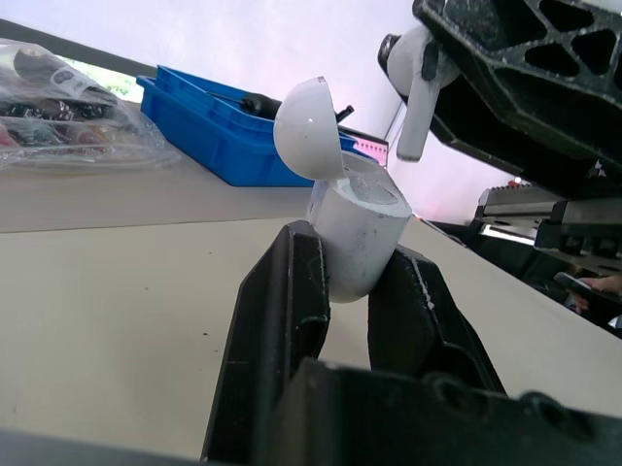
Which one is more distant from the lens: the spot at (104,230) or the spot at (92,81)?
The spot at (92,81).
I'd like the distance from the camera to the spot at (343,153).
3.3 inches.
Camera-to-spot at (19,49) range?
14.8 inches.
